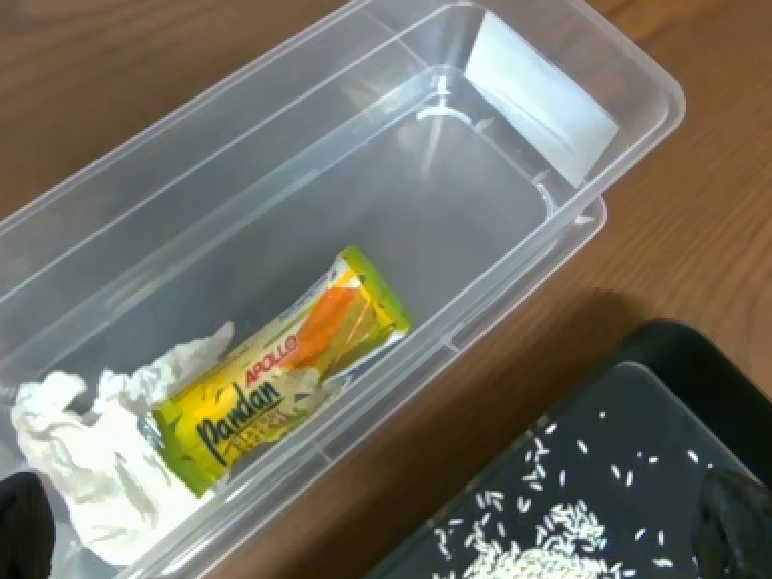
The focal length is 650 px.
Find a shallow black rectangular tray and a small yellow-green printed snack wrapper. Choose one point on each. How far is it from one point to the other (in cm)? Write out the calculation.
Shallow black rectangular tray: pixel (668, 415), depth ~ 32.3 cm
Small yellow-green printed snack wrapper: pixel (266, 389), depth ~ 30.4 cm
Difference across the image ~ 19.8 cm
Depth difference = 32.3 - 30.4 = 1.9 cm
Straight-line distance = sqrt(difference across the image**2 + depth difference**2) = sqrt(19.8**2 + 1.9**2) = 19.9 cm
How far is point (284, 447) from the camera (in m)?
0.243
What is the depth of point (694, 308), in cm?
35.3
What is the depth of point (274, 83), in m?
0.282
